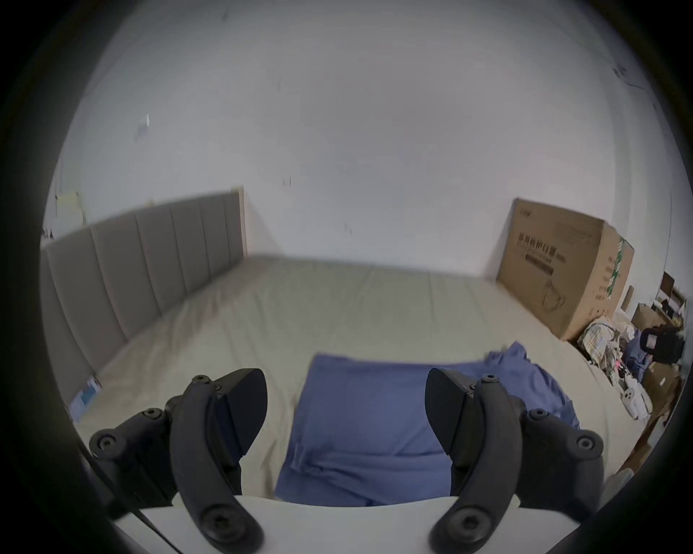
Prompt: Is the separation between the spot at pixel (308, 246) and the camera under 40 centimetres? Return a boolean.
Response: False

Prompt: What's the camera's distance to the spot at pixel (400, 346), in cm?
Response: Depth: 56.6 centimetres.

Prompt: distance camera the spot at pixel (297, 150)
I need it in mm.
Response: It's about 812 millimetres away.

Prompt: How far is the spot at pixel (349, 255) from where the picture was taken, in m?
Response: 1.051 metres, roughly.

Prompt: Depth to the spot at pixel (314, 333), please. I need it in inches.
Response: Close to 23.9 inches.

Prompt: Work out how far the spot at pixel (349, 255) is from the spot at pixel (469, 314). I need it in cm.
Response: Estimated: 63.7 centimetres.

